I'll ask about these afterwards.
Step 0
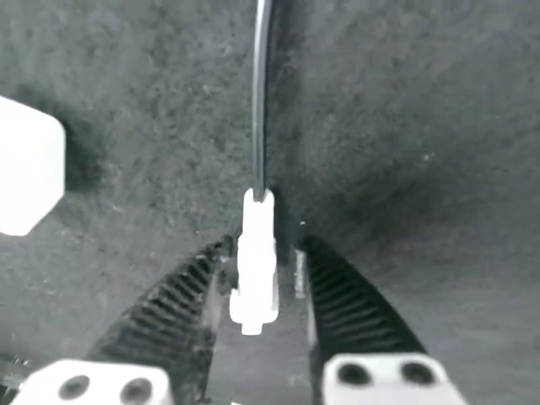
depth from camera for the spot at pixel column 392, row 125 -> around 9.1 centimetres
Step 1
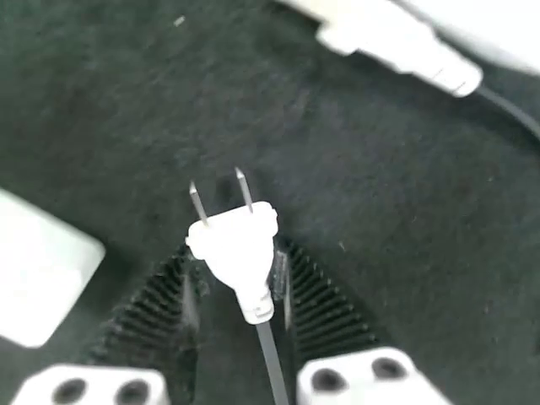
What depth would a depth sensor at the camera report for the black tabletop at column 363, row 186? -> around 12.0 centimetres
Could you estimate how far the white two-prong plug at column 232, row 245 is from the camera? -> around 11.0 centimetres
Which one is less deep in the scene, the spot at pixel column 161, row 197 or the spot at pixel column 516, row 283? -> the spot at pixel column 161, row 197
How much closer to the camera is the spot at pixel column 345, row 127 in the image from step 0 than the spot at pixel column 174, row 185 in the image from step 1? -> 2.4 centimetres
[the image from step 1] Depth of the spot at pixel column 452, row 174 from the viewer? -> around 12.1 centimetres
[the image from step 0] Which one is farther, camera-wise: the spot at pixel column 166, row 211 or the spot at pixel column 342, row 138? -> the spot at pixel column 166, row 211
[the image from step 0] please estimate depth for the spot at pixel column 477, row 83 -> around 8.2 centimetres
